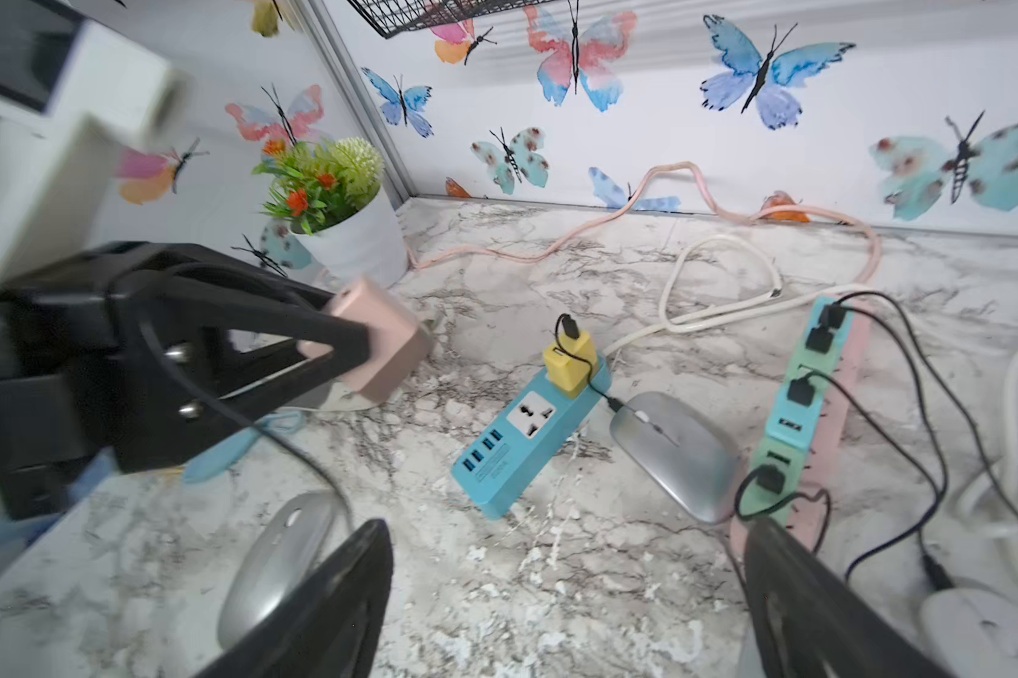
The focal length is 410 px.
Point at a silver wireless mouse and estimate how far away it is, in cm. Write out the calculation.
Pixel: (671, 448)
Edge pixels: (651, 478), (709, 419)
Size in the image = √((709 − 651)² + (478 − 419)²) = 83 px
Physical size ≈ 6.6 cm
Distance = focal length × physical size ÷ size in the image = 410 × 6.6 ÷ 83 = 32.6 cm
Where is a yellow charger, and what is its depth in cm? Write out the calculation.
Pixel: (570, 363)
Edge pixels: (548, 376), (589, 335)
Size in the image = √((589 − 548)² + (376 − 335)²) = 58 px
Physical size ≈ 4.6 cm
Distance = focal length × physical size ÷ size in the image = 410 × 4.6 ÷ 58 = 32.5 cm
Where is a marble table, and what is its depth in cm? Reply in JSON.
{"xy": [539, 612], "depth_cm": 28.0}
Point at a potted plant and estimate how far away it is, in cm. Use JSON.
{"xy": [344, 217], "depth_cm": 51.6}
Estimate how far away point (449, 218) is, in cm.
68.9
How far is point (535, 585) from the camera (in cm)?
29.2
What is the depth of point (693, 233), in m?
0.508
